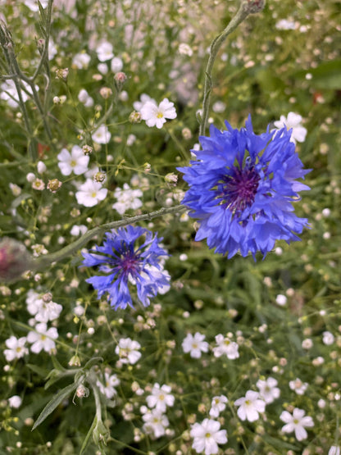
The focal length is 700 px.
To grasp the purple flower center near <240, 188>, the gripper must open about 1.2 centimetres.
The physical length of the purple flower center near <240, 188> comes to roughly 1.6 centimetres.
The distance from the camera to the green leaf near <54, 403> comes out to 23.7 centimetres.
